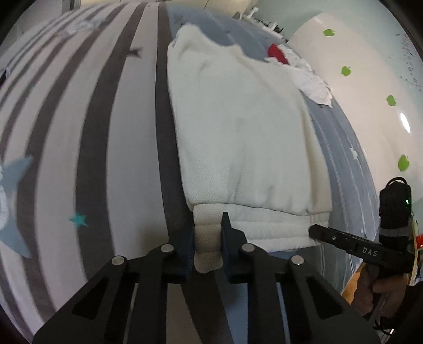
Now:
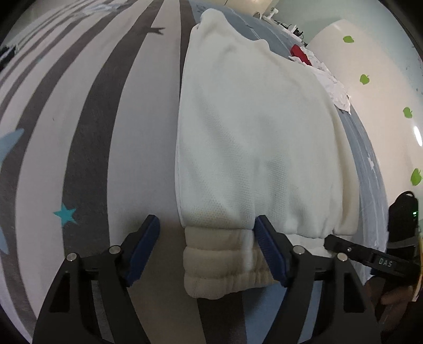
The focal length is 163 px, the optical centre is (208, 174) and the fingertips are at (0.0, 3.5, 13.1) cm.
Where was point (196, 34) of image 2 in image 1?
[172, 52]
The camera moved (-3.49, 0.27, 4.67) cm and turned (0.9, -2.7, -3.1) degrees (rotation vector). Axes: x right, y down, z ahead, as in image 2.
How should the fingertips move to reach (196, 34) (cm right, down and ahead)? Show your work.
Match in image 1: (172, 52)
Lens distortion: too large to triangulate
Depth by eye ≈ 18.5 cm
Right of the camera ≈ -1.9 cm
Down from the camera ≈ -22.0 cm
From the fingertips = (right, down, depth) − fingertips = (-1.9, -22.0, 18.5) − (0.0, 3.5, 13.1) = (-1.9, -25.5, 5.4) cm
Between the fingers? no
